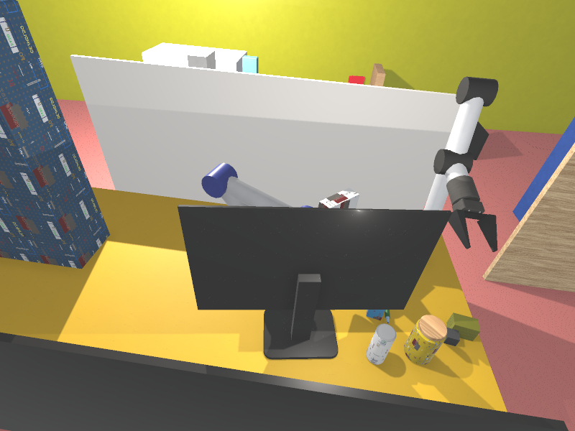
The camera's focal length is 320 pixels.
(1) Work out how far the block seen at (464, 326) is from the jar seen at (425, 339). Answer in a sentence.
Solution: The distance from the block seen at (464, 326) to the jar seen at (425, 339) is 20.6 cm.
(2) distance the can seen at (381, 343) and pixel (235, 130)
Answer in a sentence.
Solution: As the crow flies, the can seen at (381, 343) to pixel (235, 130) is 112.6 cm.
(3) I want to know how far pixel (401, 333) is from the camera. Answer in a sentence.
Solution: The camera sees pixel (401, 333) at a depth of 100.1 cm.
